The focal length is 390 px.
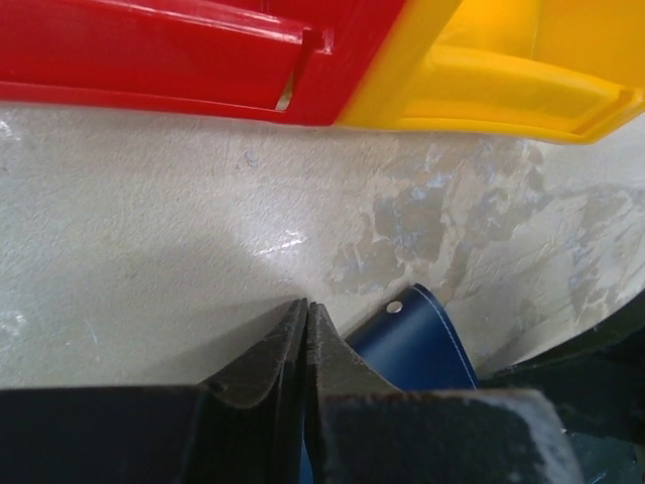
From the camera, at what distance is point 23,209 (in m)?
0.105

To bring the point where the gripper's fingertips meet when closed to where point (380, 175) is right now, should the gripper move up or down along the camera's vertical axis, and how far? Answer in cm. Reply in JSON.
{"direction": "up", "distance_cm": 5.1}

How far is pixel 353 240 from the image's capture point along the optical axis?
0.508 feet

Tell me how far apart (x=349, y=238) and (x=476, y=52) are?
77mm

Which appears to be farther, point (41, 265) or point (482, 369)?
point (482, 369)

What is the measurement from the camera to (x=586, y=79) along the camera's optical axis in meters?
0.126

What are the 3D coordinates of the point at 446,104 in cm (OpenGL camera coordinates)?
(3.4, 4.0, -11.1)

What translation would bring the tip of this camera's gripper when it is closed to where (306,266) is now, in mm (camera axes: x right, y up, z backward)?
(0, 16, 0)

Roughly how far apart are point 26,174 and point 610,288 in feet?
1.015

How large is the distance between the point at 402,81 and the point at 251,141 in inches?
2.14

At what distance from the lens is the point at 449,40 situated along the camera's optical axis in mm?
148

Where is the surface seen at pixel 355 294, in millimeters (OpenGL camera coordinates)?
(11, -20, -162)

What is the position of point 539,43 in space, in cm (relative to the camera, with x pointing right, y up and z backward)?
(8.9, 8.5, -16.4)

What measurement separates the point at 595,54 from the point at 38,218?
0.195 meters

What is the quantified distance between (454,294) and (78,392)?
17.6 centimetres

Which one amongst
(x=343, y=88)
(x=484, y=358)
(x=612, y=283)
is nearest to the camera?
(x=343, y=88)

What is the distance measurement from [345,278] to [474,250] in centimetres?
7.0

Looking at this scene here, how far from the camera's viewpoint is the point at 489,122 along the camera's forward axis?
4.95 inches

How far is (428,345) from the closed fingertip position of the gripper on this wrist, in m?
0.062

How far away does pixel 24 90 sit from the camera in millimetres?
73

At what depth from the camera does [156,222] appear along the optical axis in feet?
0.396

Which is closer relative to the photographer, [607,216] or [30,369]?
[30,369]

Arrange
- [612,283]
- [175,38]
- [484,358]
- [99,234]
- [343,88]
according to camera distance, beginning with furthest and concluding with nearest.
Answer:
[612,283] → [484,358] → [99,234] → [343,88] → [175,38]

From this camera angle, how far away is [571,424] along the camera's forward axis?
0.189 m

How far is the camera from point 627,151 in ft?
0.737

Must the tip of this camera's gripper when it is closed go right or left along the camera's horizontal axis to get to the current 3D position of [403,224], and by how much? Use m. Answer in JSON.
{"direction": "right", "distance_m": 0.039}

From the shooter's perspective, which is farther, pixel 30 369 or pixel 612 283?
pixel 612 283
